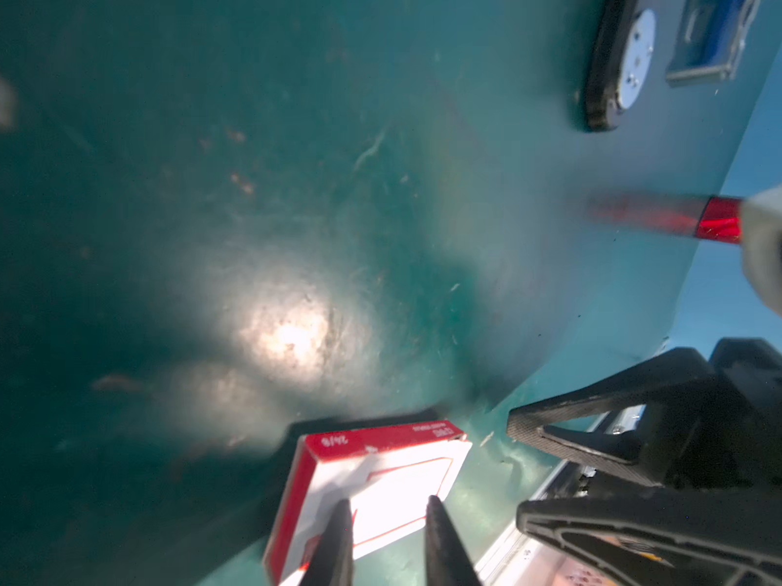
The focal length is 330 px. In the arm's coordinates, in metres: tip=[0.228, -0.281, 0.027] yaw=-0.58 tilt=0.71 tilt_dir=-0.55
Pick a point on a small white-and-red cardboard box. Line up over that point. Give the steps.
Small white-and-red cardboard box: at (397, 476)
Spot straight below the gripper: (368, 492)
Offset right in the picture: about 0.011 m
Offset up in the picture: about -0.002 m
Picture right, in the arm's axes = (cos(yaw), sin(yaw)) = (cos(-0.58), sin(-0.58)) = (0.836, -0.548)
Picture up, in the arm's axes = (-sin(yaw), cos(yaw)) = (0.548, 0.836)
Move = offset right * picture right + offset up * picture up = 0.011 * (0.836, -0.548) + (-0.002) * (0.548, 0.836) = (0.008, -0.008) m
Goal = tip + move = (0.228, -0.281) + (0.008, -0.008) = (0.236, -0.289) m
Length of the move = sqrt(0.008^2 + (-0.008)^2) = 0.011 m
Lined up before moving (within 0.02 m)? 0.011 < 0.02, so yes
